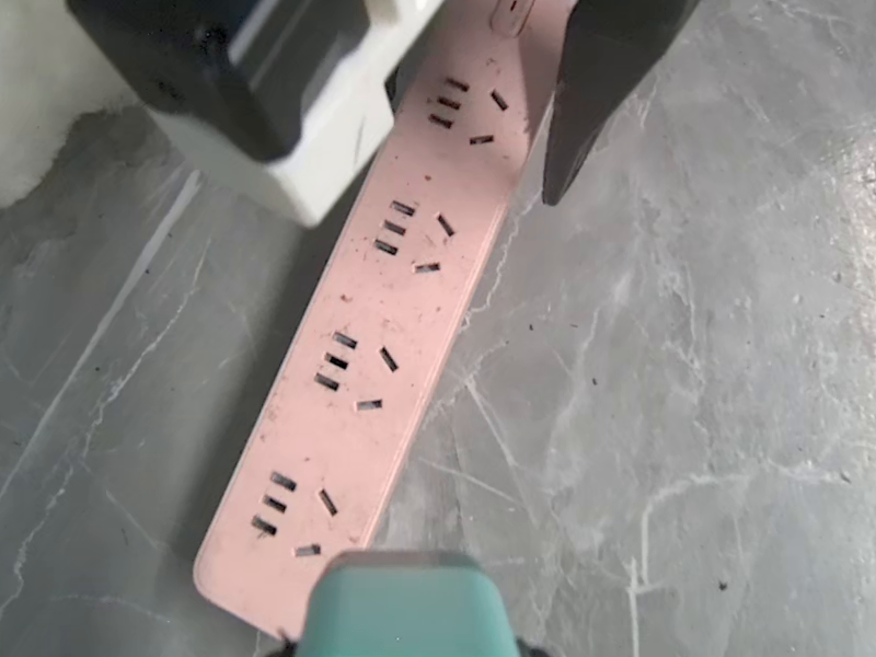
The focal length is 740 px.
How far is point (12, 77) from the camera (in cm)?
21.4
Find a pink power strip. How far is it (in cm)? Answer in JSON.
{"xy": [307, 496], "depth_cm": 21.9}
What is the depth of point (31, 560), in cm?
24.2
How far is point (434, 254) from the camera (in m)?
0.23
